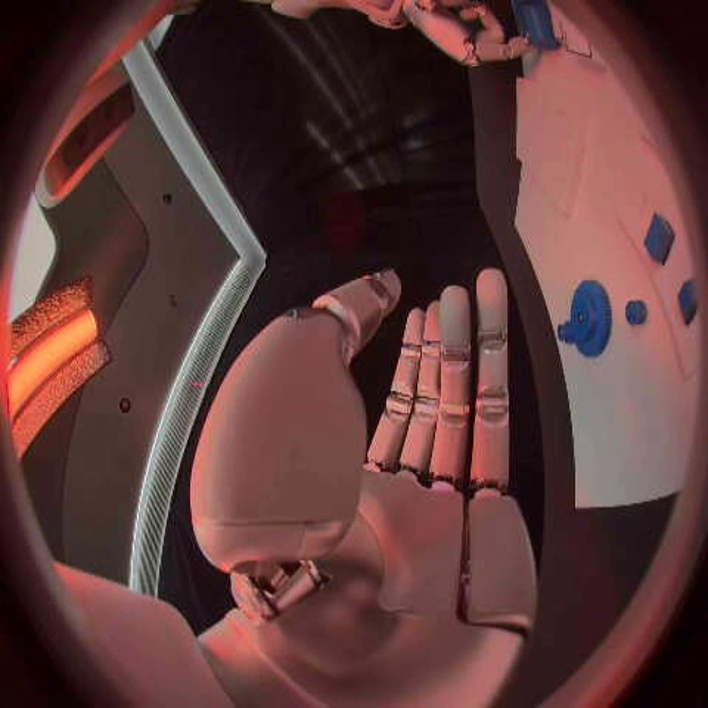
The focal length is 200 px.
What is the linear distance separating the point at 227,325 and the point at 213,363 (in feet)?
0.94

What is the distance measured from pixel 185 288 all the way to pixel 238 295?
1.532ft

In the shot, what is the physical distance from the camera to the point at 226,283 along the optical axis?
146.1 cm

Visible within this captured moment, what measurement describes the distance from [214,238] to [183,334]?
713 millimetres

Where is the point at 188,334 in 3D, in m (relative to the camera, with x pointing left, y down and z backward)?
(1.352, -0.135, -1.268)

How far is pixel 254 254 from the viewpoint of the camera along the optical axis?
5.339 feet

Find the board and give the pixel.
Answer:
(618, 427)

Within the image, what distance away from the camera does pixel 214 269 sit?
1.40 meters

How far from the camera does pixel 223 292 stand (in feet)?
4.75

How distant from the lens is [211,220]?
4.391 feet

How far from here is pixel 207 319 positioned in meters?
1.36

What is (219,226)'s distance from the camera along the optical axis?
138.9 centimetres

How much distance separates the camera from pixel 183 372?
123.6 cm

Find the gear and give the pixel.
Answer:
(589,317)

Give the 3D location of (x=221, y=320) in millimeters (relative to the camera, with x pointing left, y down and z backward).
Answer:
(1131, -231, -1452)
